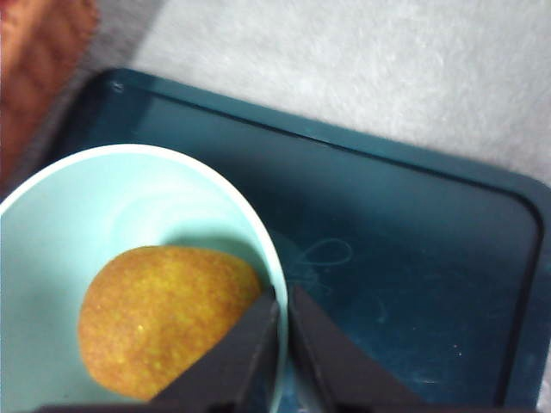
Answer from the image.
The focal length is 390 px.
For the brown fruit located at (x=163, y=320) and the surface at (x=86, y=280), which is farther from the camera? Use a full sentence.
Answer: Comparing how far the brown fruit located at (x=163, y=320) and the surface at (x=86, y=280) are from the camera, the farther is the surface at (x=86, y=280).
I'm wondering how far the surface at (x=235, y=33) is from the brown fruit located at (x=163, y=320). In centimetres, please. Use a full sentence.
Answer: The 3D distance between the brown fruit located at (x=163, y=320) and the surface at (x=235, y=33) comes to 18.3 centimetres.
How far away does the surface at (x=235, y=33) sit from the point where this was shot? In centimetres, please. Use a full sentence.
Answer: From the lens, the surface at (x=235, y=33) is about 23.1 centimetres away.
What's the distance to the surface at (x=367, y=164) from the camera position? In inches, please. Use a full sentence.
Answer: From the lens, the surface at (x=367, y=164) is about 7.7 inches away.
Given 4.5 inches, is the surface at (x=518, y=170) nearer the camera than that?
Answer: no
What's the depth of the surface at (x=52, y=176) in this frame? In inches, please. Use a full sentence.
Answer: Measured from the camera, the surface at (x=52, y=176) is 4.5 inches away.
